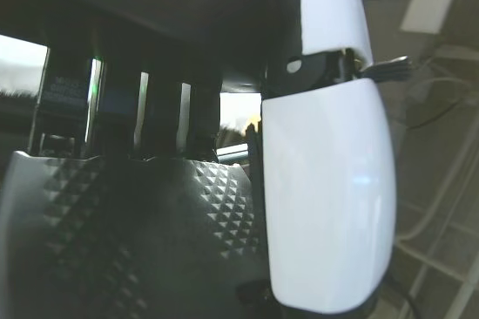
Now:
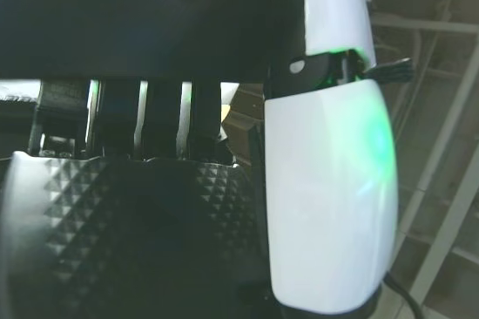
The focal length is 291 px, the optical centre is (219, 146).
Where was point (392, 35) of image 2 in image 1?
[462, 68]
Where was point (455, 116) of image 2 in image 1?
out of view
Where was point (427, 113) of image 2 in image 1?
out of view
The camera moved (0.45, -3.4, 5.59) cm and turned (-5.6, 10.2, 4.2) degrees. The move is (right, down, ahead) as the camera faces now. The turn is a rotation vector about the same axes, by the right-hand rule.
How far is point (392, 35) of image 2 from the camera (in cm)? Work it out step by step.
In image 1: (462, 68)
Lens distortion: too large to triangulate
Depth by eye ≈ 177.4 cm
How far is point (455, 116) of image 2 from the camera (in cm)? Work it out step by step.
In image 1: out of view, so can't triangulate
Depth by eye ≈ 158.6 cm
